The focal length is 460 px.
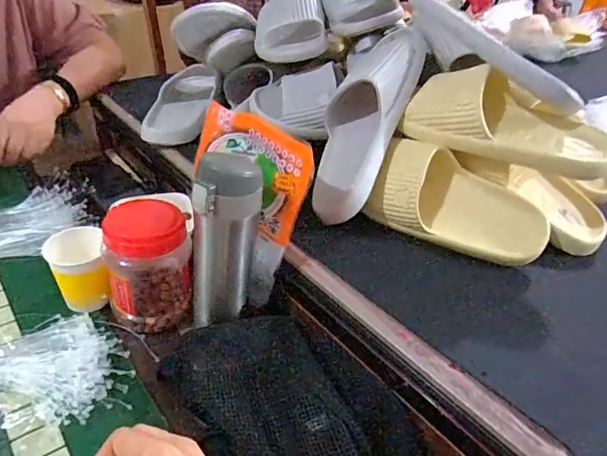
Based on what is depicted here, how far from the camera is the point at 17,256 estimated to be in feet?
2.019

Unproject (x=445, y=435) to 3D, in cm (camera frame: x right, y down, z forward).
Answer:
(12.4, 18.1, 40.3)

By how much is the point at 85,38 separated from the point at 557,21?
3.753 ft

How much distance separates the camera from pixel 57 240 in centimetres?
54.1

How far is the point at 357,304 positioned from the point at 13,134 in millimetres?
593

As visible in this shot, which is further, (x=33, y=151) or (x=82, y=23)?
(x=82, y=23)

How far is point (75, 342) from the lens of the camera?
1.599ft

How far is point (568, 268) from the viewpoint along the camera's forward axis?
55.1 cm

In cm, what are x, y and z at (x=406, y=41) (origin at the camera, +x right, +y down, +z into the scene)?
(12.3, -22.2, 55.0)

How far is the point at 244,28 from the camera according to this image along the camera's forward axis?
2.344 ft

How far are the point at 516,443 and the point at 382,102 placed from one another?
1.161 ft

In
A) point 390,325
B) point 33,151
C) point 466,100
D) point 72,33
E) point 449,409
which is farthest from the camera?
point 72,33

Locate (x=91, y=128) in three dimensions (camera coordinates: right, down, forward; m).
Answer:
(-0.389, -0.183, 0.849)

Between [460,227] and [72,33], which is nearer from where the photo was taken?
[460,227]

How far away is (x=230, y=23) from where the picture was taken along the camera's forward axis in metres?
0.705

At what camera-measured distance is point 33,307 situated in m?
0.554

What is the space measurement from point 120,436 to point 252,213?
8.84 inches

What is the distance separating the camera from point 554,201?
22.27 inches

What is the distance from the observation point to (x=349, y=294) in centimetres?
47.0

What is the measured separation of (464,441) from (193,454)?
224 mm

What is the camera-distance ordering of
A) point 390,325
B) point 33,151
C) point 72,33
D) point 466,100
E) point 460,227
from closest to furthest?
point 390,325 → point 466,100 → point 460,227 → point 33,151 → point 72,33

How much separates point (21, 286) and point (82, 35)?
53.3 cm
